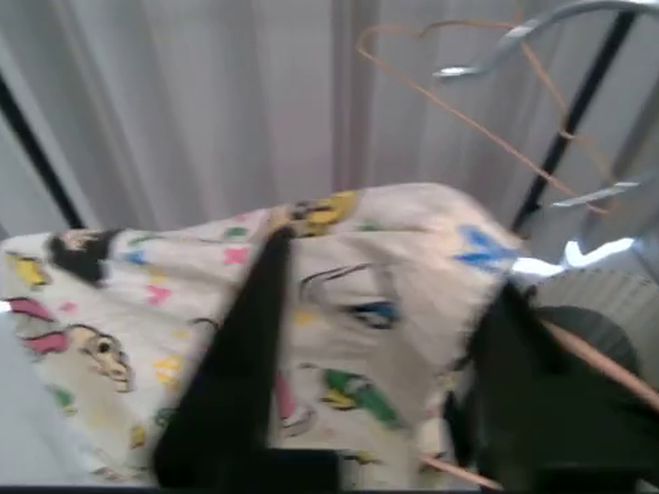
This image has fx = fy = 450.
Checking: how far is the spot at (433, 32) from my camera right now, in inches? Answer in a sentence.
The camera is 37.0 inches from the spot at (433, 32).

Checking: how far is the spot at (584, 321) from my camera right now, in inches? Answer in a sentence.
The camera is 43.3 inches from the spot at (584, 321).

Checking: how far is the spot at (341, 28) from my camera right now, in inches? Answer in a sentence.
The camera is 36.1 inches from the spot at (341, 28).

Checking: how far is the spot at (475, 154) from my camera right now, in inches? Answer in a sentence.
The camera is 47.0 inches from the spot at (475, 154).

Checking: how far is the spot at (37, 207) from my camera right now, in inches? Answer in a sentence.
The camera is 46.2 inches from the spot at (37, 207).

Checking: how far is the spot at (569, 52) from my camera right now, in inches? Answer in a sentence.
The camera is 39.8 inches from the spot at (569, 52).

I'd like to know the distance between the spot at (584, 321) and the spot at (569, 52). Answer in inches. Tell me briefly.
approx 25.3 inches

